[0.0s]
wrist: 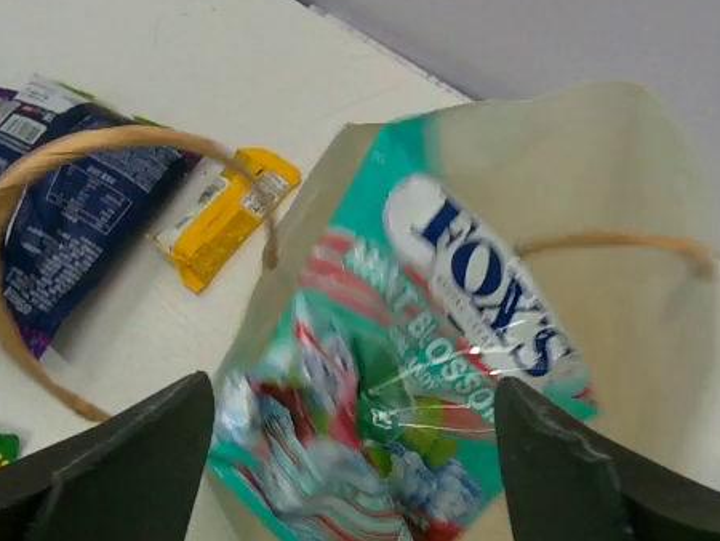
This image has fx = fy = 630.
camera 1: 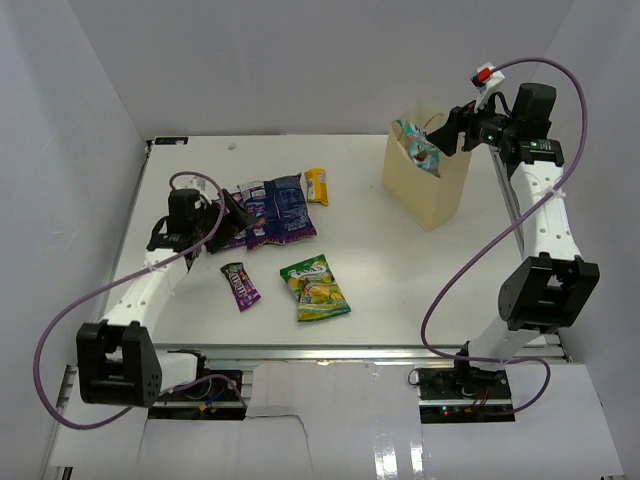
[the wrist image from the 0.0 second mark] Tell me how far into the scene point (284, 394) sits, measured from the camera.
211mm.
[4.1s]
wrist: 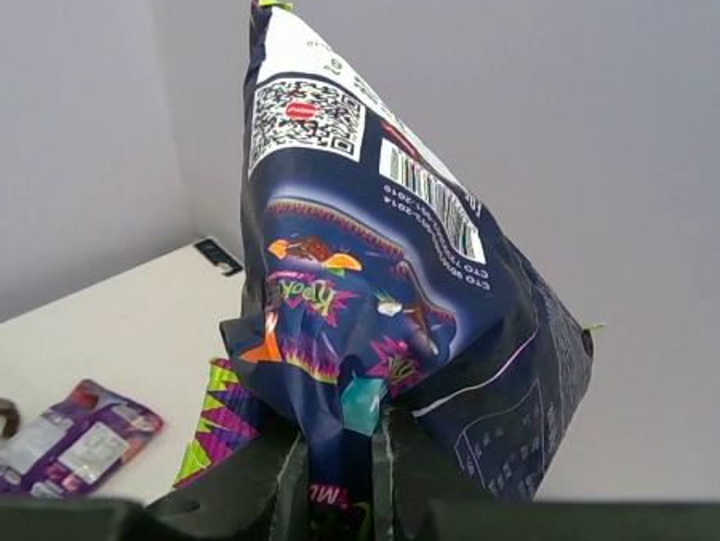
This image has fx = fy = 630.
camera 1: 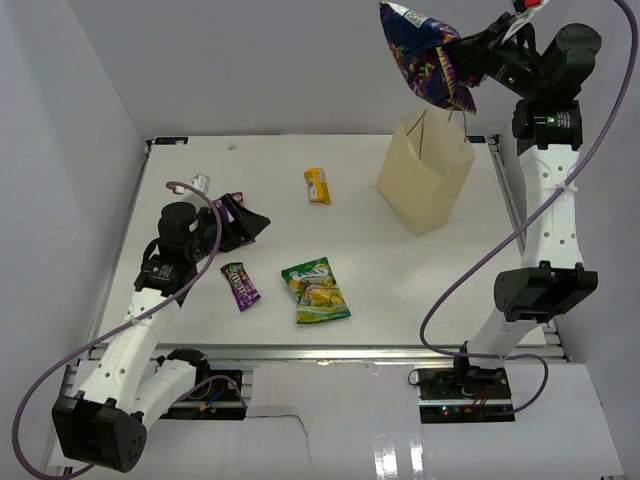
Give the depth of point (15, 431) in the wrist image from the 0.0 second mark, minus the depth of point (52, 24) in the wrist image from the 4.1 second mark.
-337mm.
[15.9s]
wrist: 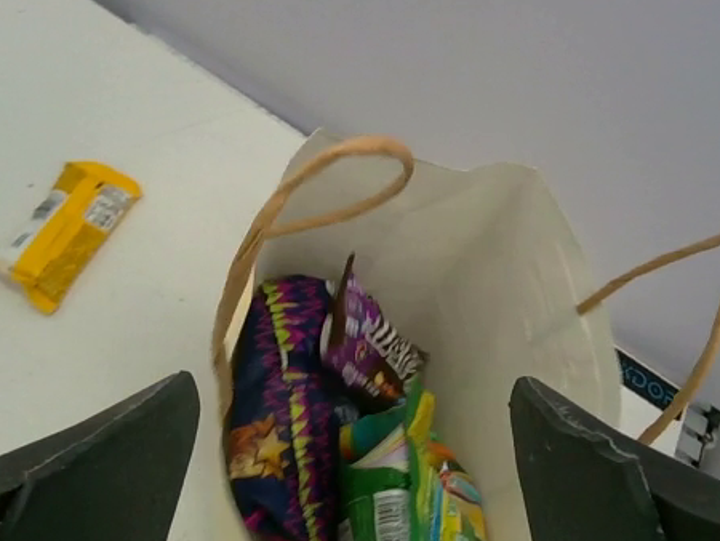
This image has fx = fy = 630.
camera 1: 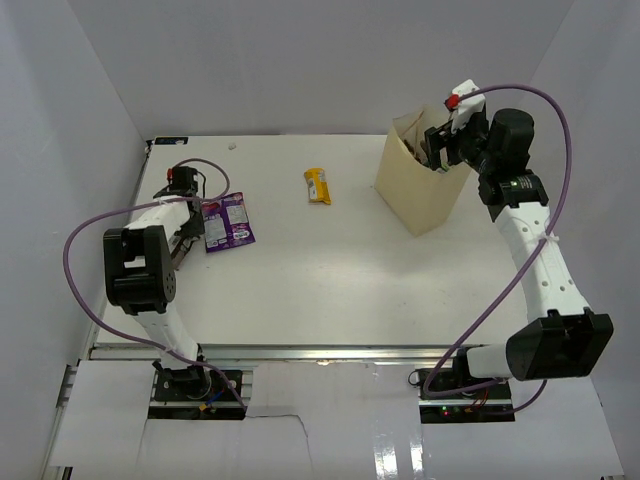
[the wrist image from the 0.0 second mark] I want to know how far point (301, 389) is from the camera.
210mm.
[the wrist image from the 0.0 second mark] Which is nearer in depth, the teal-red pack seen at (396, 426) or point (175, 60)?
The teal-red pack seen at (396, 426).
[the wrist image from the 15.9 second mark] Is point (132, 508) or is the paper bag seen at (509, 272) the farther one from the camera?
The paper bag seen at (509, 272).
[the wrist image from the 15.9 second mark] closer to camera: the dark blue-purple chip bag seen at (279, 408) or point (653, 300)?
The dark blue-purple chip bag seen at (279, 408).
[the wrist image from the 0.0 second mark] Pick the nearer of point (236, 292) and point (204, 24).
Point (236, 292).
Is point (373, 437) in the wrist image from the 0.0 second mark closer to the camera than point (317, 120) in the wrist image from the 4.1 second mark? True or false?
False.
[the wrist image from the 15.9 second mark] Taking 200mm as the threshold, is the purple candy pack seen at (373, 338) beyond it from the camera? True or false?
True.
